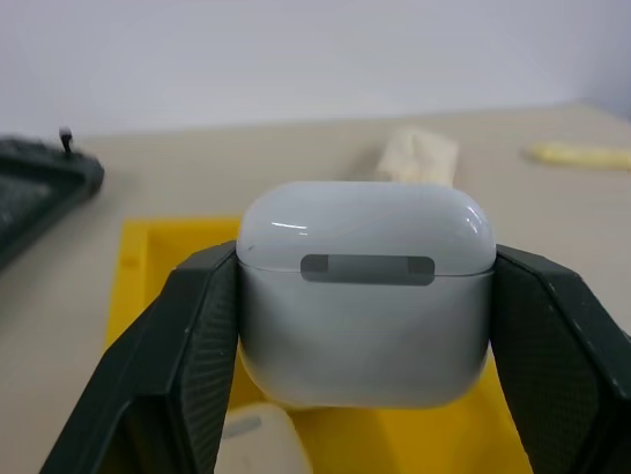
Quick sanity check: point (366,269) more than 8 inches out from the camera? Return a boolean.
false

Point (347,217) — depth? Use inches. A rough figure will do. Number only.
3

Depth to point (292,217), please. Use inches. A rough figure will do. Number only.
3

